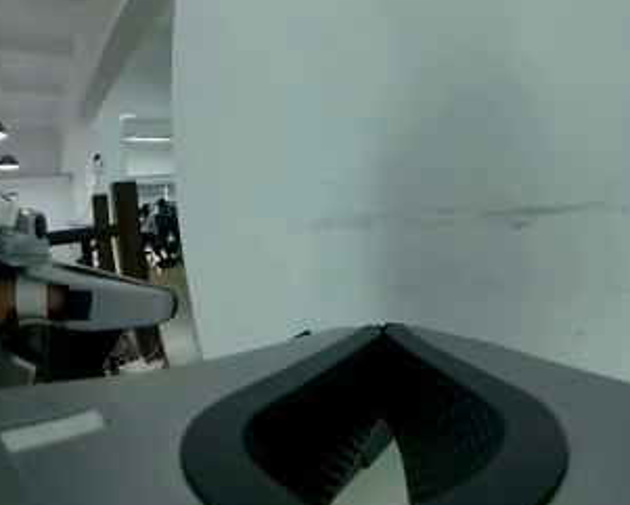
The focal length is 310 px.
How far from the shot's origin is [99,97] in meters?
2.626

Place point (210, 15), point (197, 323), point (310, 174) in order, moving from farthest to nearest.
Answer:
point (197, 323)
point (210, 15)
point (310, 174)

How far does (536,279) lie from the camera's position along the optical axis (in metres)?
0.306

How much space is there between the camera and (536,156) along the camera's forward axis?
27.2 centimetres

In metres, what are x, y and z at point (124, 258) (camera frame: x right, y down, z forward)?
(-1.222, 0.079, 2.005)

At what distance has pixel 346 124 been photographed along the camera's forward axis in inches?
17.72

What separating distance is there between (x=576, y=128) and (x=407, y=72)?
0.743ft

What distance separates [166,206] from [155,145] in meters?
1.096

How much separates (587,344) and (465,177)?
0.245 m

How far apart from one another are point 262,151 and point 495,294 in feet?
1.604

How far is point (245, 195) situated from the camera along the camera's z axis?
0.687 meters

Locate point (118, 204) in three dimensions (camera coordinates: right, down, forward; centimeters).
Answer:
(-122.5, -24.6, 188.6)

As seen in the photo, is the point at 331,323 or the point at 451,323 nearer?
the point at 451,323

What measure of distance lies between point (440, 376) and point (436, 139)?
1.124 ft

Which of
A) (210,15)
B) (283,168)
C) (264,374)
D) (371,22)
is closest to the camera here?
(264,374)

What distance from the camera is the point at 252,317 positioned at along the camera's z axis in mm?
771

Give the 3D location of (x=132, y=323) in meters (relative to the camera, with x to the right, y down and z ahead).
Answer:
(-0.122, 0.050, 0.212)

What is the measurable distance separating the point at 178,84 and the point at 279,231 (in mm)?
642

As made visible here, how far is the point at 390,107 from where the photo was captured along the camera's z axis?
389 mm

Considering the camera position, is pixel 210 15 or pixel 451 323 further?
pixel 210 15

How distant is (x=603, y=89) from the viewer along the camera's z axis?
20.1cm

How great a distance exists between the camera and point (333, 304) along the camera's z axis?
555mm

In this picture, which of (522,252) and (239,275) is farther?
(239,275)
